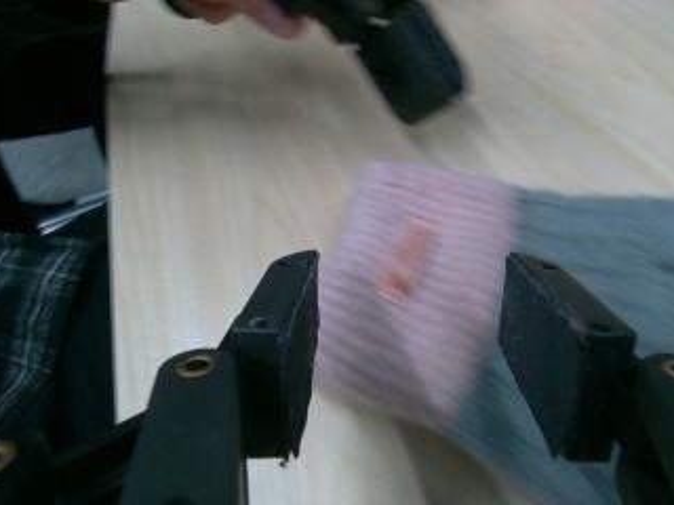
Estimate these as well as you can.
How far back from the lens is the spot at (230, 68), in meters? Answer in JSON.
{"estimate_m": 0.287}

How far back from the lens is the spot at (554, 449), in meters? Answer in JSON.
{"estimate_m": 0.074}

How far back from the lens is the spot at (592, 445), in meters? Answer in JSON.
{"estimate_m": 0.070}

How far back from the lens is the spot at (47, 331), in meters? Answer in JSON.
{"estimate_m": 0.234}

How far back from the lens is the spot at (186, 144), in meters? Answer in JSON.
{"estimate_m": 0.249}

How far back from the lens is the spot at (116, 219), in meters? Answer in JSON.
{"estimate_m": 0.223}

